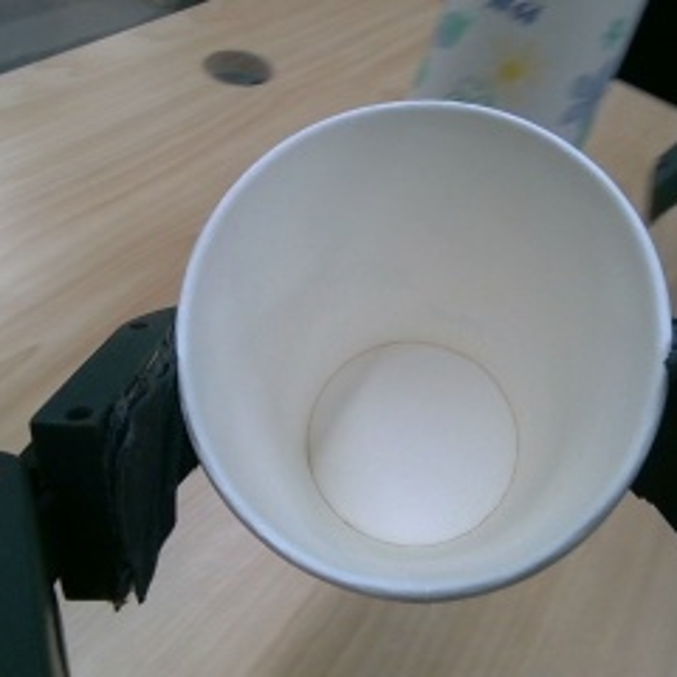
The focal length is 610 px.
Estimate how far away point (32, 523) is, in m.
0.061
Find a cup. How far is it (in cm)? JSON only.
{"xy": [418, 345], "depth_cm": 14.6}
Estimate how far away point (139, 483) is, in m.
0.077
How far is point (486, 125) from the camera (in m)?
0.097
